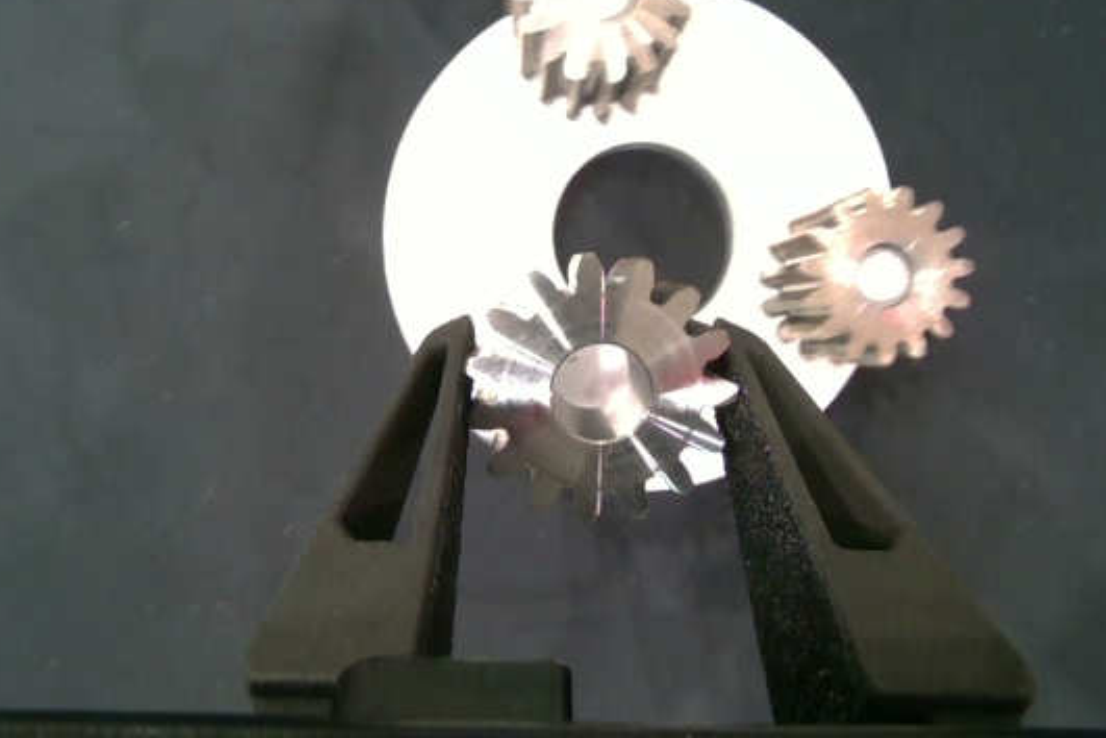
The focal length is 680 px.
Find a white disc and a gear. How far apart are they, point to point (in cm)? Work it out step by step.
White disc: at (752, 111), depth ≈ 18.2 cm
Gear: at (863, 280), depth ≈ 15.8 cm
Offset in the image plane ≈ 5.2 cm
Depth offset = 18.2 − 15.8 = 2.4 cm
Distance = √(offset in the image plane² + depth offset²) = √(5.2² + 2.4²) = 5.7 cm
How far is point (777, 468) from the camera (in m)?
0.087
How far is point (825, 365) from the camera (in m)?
0.185
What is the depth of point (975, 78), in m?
0.192
